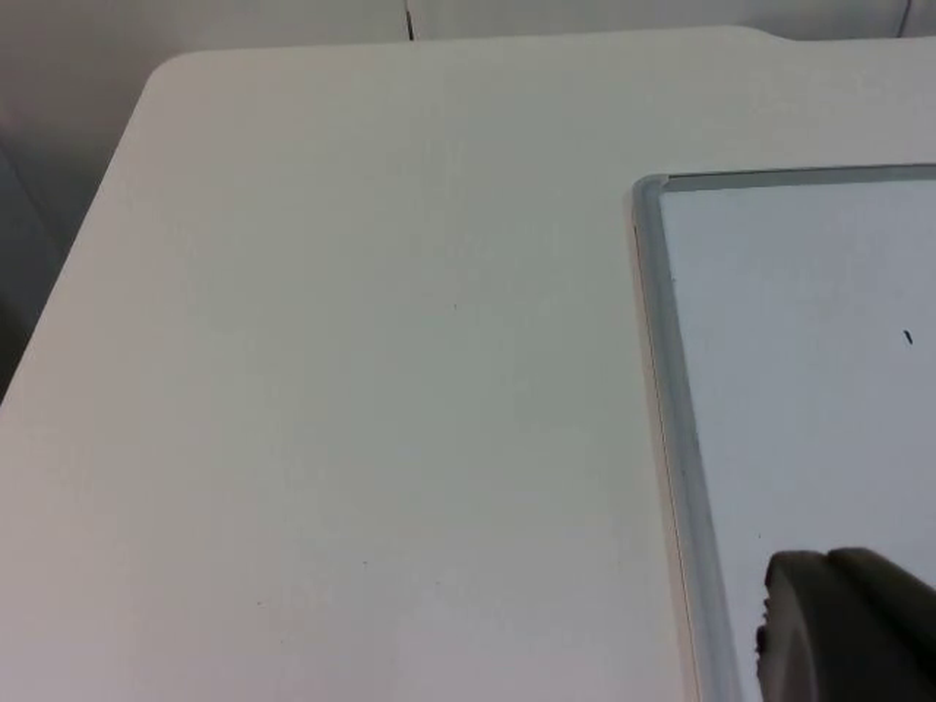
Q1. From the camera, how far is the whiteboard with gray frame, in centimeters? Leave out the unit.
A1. 51.4

